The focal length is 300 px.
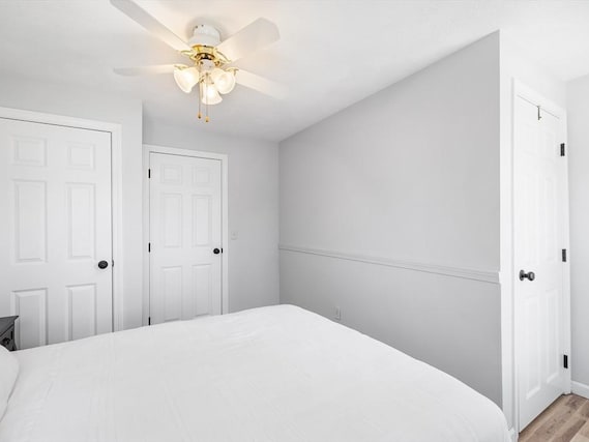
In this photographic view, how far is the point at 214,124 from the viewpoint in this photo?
328 cm

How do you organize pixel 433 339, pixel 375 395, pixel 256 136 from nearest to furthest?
pixel 375 395 → pixel 433 339 → pixel 256 136

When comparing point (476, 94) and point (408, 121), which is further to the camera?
point (408, 121)

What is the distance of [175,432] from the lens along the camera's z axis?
87 cm

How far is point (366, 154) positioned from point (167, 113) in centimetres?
201

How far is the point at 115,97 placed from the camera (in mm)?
2536

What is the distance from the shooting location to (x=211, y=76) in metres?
1.82

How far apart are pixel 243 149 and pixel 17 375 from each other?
3.05m

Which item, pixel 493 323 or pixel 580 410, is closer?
pixel 493 323

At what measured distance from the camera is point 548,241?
2.14 m

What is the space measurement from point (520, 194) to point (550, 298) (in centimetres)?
88

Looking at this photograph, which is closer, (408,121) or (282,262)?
(408,121)

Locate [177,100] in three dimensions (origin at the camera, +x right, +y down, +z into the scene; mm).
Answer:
(-1067, -1094, 2686)

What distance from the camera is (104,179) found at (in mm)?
2507

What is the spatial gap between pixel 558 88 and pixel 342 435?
9.23ft

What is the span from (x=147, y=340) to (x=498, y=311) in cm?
196

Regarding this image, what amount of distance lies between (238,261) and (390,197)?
2.08 m

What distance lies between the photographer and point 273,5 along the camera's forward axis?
150cm

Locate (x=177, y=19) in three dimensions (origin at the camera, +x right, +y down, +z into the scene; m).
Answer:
(-0.62, -1.07, 1.56)

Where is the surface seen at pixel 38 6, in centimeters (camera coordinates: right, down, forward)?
(-130, -109, 148)

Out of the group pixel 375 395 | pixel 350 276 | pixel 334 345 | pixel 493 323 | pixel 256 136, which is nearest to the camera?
pixel 375 395

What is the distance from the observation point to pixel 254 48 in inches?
59.3

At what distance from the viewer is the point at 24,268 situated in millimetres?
2244
